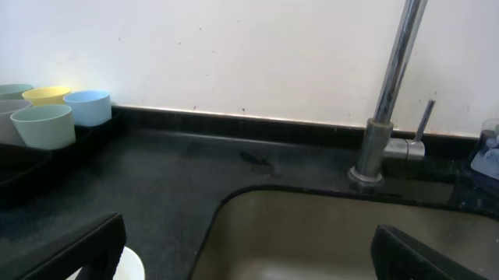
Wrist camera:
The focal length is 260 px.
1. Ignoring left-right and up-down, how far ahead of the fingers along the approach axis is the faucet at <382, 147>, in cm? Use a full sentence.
The gripper's remaining advance to be level with the faucet at <382, 147> is 26.2 centimetres.
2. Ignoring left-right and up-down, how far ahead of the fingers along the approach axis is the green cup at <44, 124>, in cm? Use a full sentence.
The gripper's remaining advance to be level with the green cup at <44, 124> is 26.8 centimetres.
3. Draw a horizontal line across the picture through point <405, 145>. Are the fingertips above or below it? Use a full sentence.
In the picture, the fingertips are below point <405, 145>.
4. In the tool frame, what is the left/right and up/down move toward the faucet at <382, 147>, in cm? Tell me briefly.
The gripper should go 19.3 centimetres right and 10.8 centimetres down.
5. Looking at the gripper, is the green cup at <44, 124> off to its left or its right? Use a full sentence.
Relative to the end effector, the green cup at <44, 124> falls on the left.
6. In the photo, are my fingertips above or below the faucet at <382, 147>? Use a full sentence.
The fingertips appear below the faucet at <382, 147> in the photo.
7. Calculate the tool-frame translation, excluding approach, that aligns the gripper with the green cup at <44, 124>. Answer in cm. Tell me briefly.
Go 30.7 centimetres left and 7.7 centimetres down.
